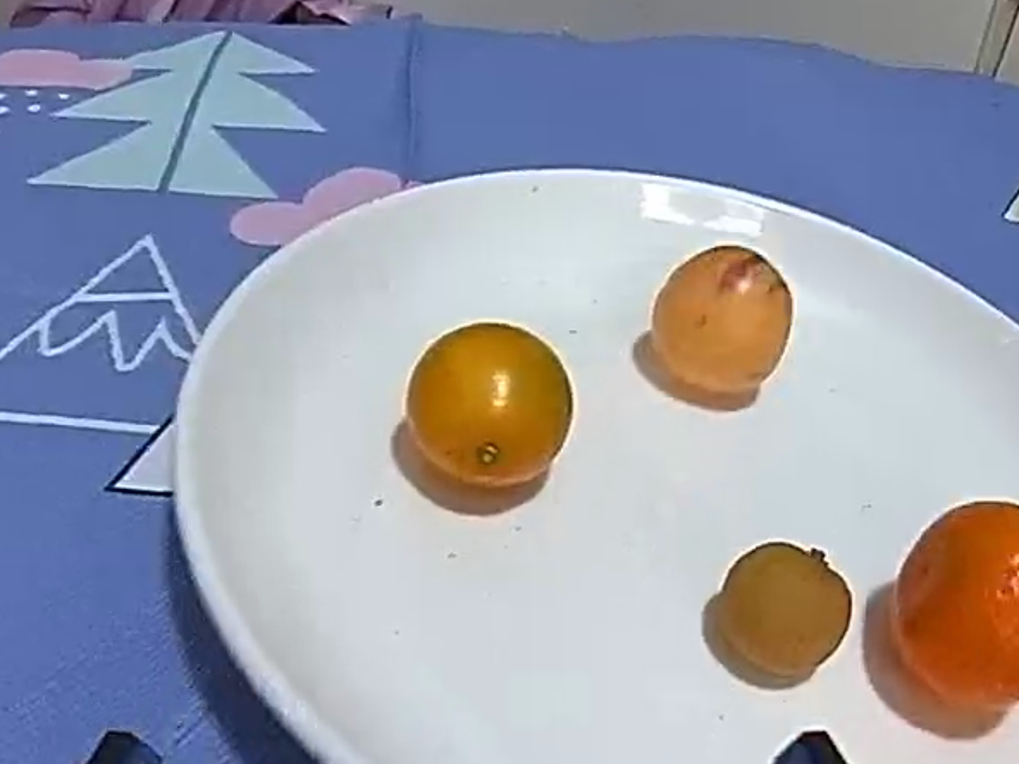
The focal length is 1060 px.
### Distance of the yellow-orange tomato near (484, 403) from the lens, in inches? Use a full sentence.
Seen from the camera, the yellow-orange tomato near (484, 403) lies at a depth of 9.1 in.

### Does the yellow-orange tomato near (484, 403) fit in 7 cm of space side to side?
yes

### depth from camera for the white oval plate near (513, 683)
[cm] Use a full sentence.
In camera coordinates, the white oval plate near (513, 683) has a depth of 21.5 cm.

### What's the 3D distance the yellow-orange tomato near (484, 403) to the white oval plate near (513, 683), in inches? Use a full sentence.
The Euclidean distance from the yellow-orange tomato near (484, 403) to the white oval plate near (513, 683) measures 2.4 in.

